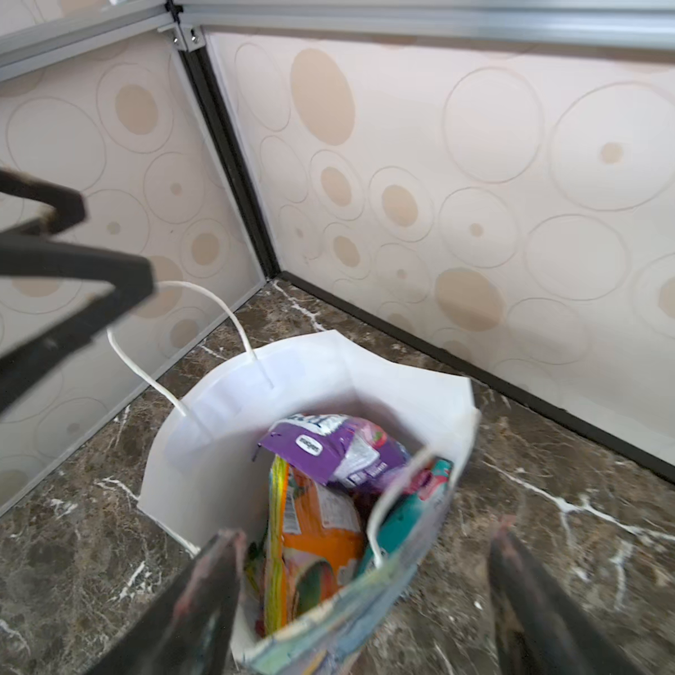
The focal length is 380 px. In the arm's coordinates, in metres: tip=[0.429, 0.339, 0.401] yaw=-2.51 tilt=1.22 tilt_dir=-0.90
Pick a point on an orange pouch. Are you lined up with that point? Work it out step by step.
Orange pouch: at (319, 538)
Where the gripper would land if lowered vertically: (406, 674)
Gap right in the image ≈ -0.057 m
Gap up in the image ≈ 0.064 m
Image right, in the arm's axes = (cos(yaw), sin(yaw)) = (cos(-2.51), sin(-2.51)) = (-0.807, -0.590)
Image up, in the arm's axes = (-sin(yaw), cos(yaw)) = (0.590, -0.807)
Move = gap right * image right + gap up * image up = -0.057 * (-0.807, -0.590) + 0.064 * (0.590, -0.807) = (0.084, -0.018) m
Goal = tip + move = (0.429, 0.339) + (0.084, -0.018) = (0.513, 0.321) m
Length of the move = sqrt(0.084^2 + (-0.018)^2) = 0.086 m
Lined up (within 0.02 m)? 0.086 >= 0.02, so no
